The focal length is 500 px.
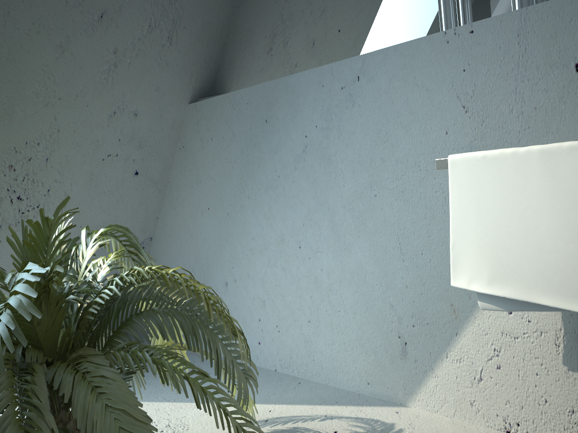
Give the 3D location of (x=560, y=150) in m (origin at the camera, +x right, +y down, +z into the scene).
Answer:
(0.61, -0.15, 1.12)

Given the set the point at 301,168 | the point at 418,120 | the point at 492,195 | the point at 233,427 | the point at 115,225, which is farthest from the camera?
the point at 301,168

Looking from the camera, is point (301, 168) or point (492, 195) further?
point (301, 168)

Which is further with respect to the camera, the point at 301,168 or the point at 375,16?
the point at 301,168

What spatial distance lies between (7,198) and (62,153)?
27 centimetres

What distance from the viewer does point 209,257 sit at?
94.5 inches

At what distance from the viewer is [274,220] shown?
6.75ft

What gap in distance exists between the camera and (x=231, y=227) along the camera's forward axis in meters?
2.25

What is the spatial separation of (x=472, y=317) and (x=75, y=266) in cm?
118

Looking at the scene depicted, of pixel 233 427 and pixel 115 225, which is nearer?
pixel 233 427

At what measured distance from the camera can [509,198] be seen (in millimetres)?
1213

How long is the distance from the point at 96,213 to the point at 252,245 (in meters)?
0.76

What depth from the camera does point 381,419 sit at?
1704mm

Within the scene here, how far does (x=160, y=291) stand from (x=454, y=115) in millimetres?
975

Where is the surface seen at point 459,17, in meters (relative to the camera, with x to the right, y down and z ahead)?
(0.52, -0.61, 1.54)

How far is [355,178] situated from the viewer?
175 cm

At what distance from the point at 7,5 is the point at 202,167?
0.99 meters

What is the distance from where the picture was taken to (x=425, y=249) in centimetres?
162

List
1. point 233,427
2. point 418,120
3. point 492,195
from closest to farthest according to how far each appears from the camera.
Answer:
1. point 233,427
2. point 492,195
3. point 418,120

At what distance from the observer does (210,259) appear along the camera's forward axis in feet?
7.85

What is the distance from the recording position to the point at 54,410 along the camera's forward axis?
1260mm

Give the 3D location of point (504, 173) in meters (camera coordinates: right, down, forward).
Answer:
(0.52, -0.10, 1.21)

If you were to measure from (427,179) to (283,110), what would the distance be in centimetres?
64
